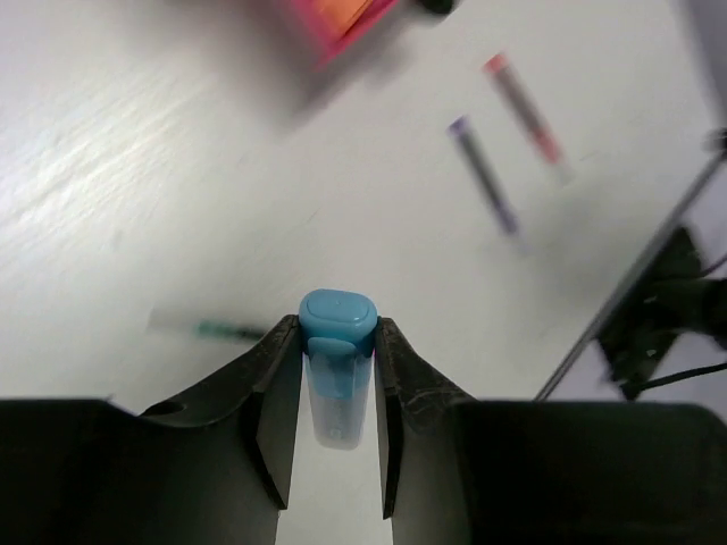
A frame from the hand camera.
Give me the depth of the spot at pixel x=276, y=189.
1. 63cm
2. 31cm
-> 2
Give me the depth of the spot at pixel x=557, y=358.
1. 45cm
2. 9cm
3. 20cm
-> 1
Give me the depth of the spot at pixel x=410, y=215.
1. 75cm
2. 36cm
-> 2
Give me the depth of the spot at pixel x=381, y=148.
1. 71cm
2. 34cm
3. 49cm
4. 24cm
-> 2
